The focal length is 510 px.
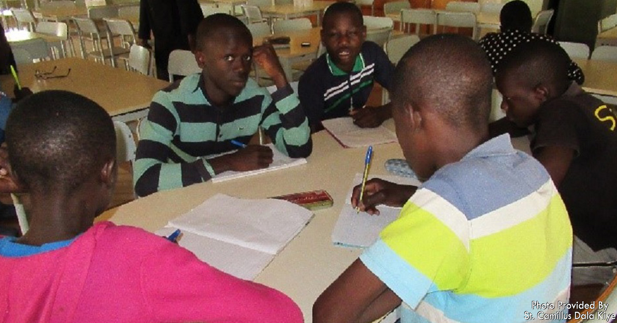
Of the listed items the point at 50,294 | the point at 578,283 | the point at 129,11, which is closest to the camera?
the point at 50,294

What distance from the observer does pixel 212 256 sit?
121 cm

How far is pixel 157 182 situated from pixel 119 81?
1.66 meters

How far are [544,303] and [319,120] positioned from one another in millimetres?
1651

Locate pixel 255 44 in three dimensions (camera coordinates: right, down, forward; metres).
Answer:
(-0.41, -0.90, 3.90)

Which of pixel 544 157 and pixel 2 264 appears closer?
pixel 2 264

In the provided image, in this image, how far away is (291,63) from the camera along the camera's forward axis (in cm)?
392

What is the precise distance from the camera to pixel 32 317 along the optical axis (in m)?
0.76

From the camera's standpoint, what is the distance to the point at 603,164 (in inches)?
61.0

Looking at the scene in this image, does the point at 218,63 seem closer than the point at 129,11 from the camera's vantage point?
Yes

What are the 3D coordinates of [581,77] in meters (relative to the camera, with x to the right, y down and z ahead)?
(1.48, -0.46, 2.76)

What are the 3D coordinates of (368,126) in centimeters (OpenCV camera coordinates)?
(25, -15, 211)

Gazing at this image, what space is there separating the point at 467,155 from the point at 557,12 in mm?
6695

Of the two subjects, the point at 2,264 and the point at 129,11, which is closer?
the point at 2,264

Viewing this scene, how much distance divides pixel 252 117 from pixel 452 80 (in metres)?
1.18

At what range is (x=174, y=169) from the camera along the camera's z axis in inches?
65.3

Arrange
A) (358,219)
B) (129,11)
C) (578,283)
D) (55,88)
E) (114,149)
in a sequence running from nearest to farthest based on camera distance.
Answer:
1. (114,149)
2. (358,219)
3. (578,283)
4. (55,88)
5. (129,11)

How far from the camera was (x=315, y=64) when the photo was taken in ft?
8.11

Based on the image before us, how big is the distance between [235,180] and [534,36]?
203cm

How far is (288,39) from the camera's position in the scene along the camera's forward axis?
4148 millimetres

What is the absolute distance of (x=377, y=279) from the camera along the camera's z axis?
0.86 metres

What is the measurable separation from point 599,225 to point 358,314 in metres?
1.12

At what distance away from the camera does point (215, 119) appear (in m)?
1.92
